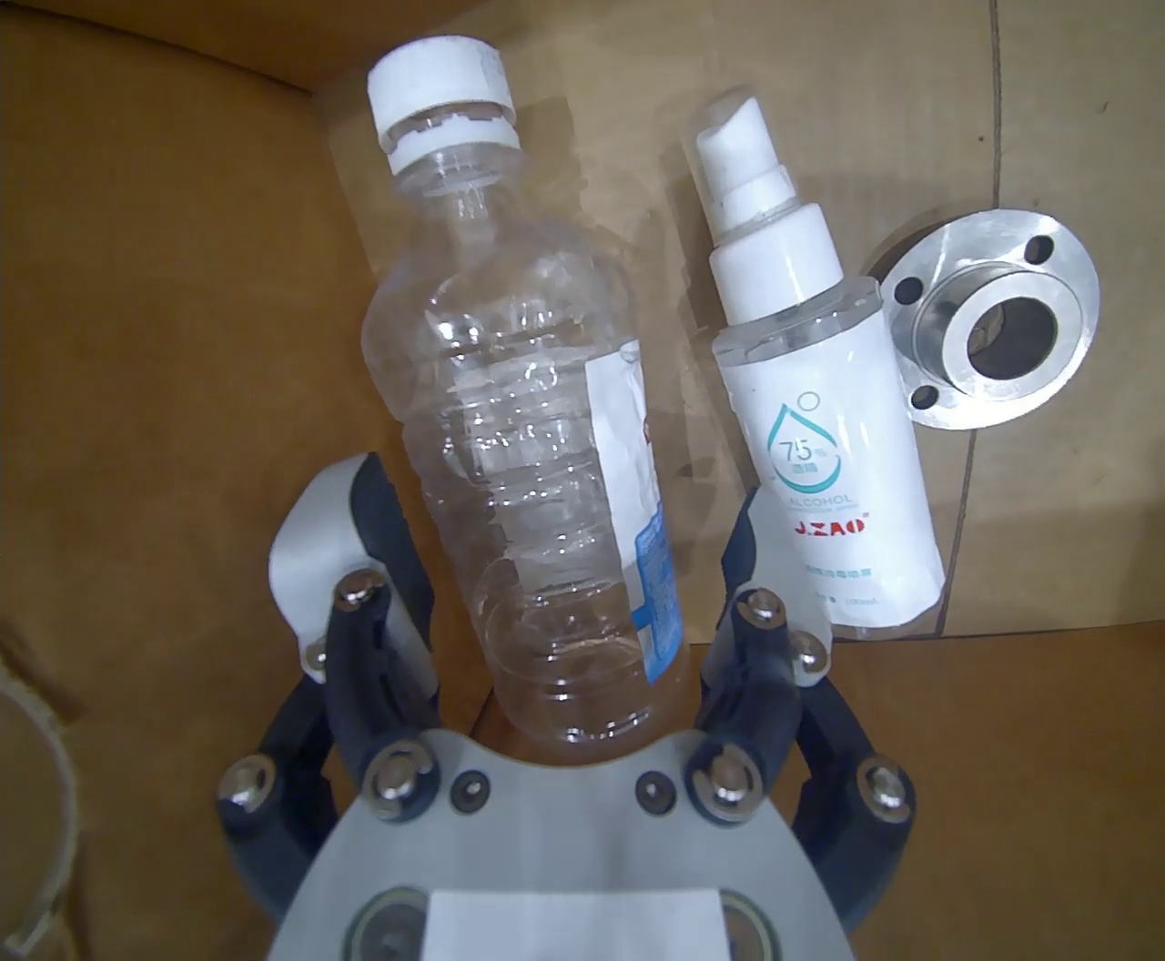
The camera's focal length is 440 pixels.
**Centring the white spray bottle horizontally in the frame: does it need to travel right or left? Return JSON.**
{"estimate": "left"}

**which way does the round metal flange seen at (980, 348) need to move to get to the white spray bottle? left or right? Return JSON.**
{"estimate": "left"}

